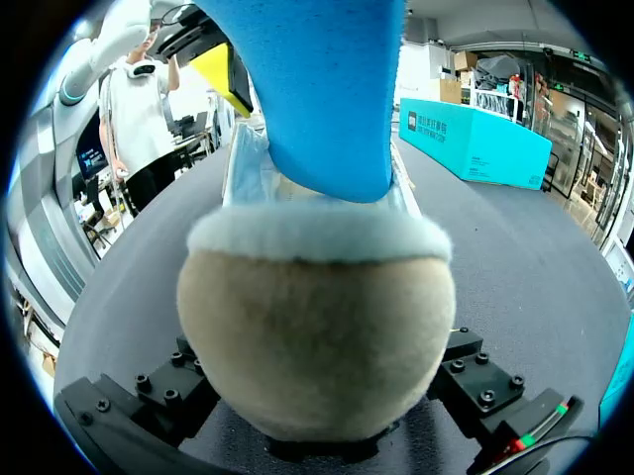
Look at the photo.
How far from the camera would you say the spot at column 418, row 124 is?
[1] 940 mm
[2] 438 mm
2

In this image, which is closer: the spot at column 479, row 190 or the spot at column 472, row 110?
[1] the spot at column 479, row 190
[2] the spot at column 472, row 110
2

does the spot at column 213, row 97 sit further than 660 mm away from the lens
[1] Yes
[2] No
1

